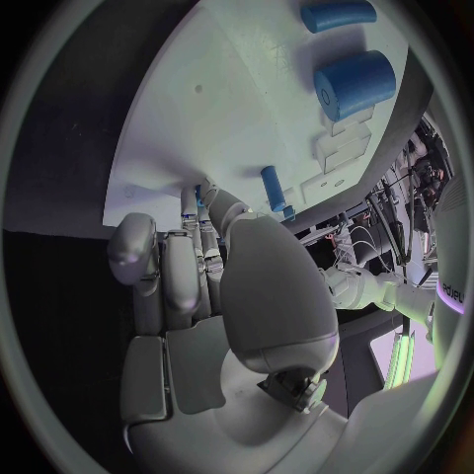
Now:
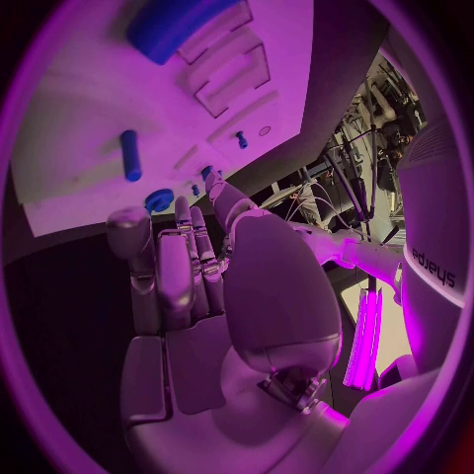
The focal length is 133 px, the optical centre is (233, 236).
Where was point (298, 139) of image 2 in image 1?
[354, 188]
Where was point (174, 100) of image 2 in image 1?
[303, 151]
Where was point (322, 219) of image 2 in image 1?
[358, 262]
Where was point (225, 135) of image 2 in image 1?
[315, 185]
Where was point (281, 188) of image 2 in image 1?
[319, 228]
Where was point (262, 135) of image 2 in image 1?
[336, 186]
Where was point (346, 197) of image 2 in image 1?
[385, 240]
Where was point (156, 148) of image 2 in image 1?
hidden
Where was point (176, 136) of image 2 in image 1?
[286, 178]
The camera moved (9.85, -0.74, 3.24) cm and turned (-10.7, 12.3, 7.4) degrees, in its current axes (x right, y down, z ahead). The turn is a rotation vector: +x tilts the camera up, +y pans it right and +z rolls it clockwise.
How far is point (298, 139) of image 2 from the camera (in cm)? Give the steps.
In image 1: (354, 188)
Lens distortion: too large to triangulate
Depth ≈ 29.3 cm
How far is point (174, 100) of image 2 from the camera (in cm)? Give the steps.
In image 1: (303, 151)
Lens distortion: too large to triangulate
Depth ≈ 9.5 cm
